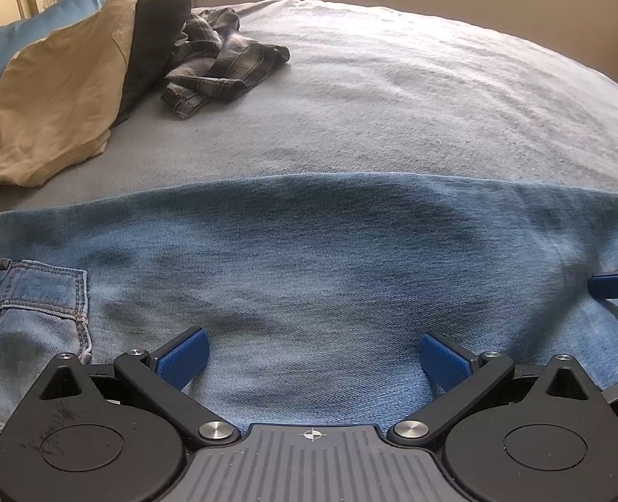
camera depth of the spot at (x=346, y=148) (m): 0.230
the spot at (x=346, y=148) distance from the spot at (x=486, y=56) (m): 0.375
Euclidean the spot at (x=464, y=160)–the spot at (x=154, y=30) (m): 0.361
the spot at (x=486, y=56) z distance from camera (m): 0.393
the spot at (x=314, y=14) distance from the spot at (x=238, y=335) (m): 0.595
the spot at (x=154, y=30) camera depth (m): 0.292
the spot at (x=238, y=335) or the spot at (x=464, y=160) in front: spot at (x=238, y=335)
depth reading for the spot at (x=314, y=14) (m): 0.498
